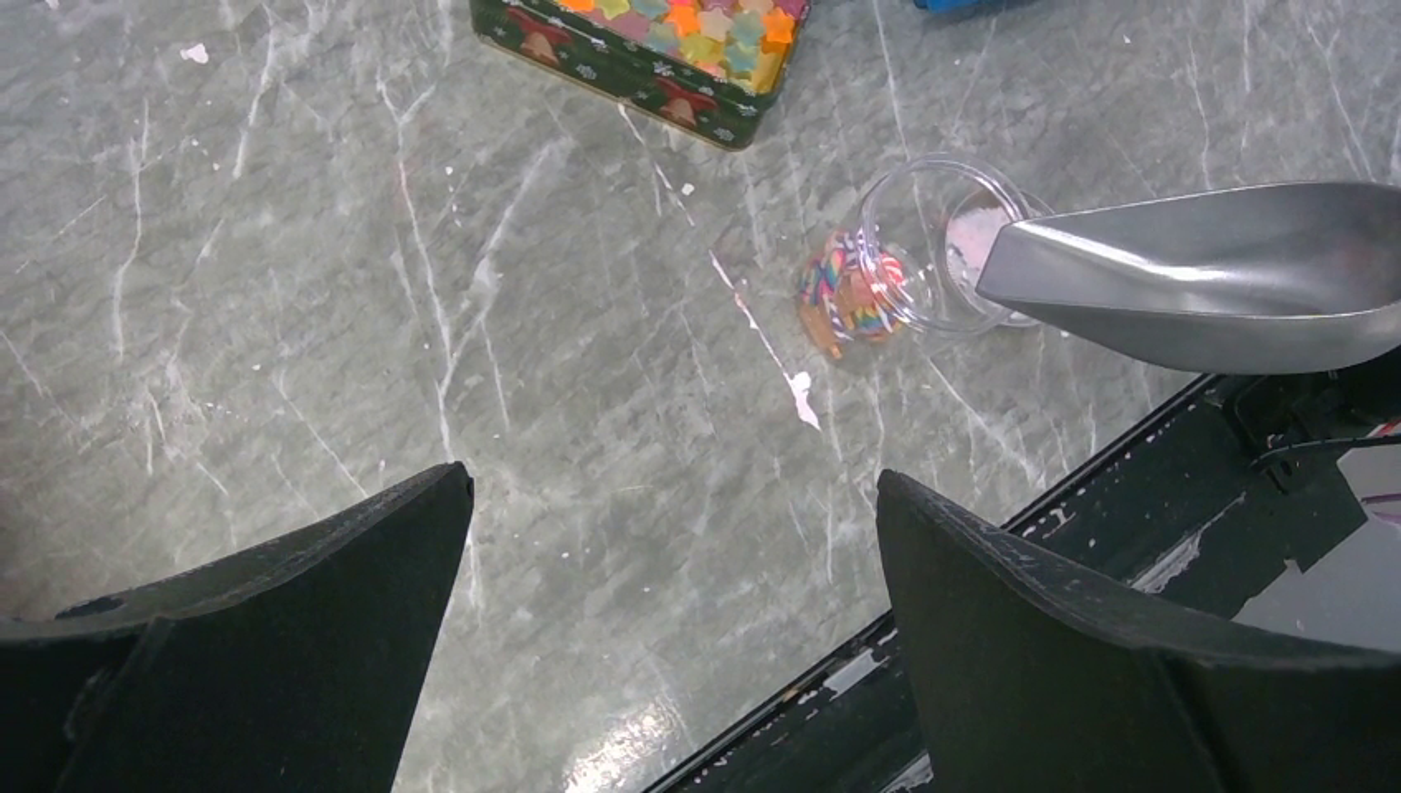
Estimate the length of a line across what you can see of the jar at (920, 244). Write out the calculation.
Actual size ≈ 10.5 cm
Edges: (907, 165), (935, 334)
Apparent size = √((935 − 907)² + (334 − 165)²) = 171 px
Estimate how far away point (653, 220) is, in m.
0.393
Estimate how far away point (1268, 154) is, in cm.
48.9
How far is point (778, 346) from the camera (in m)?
0.396
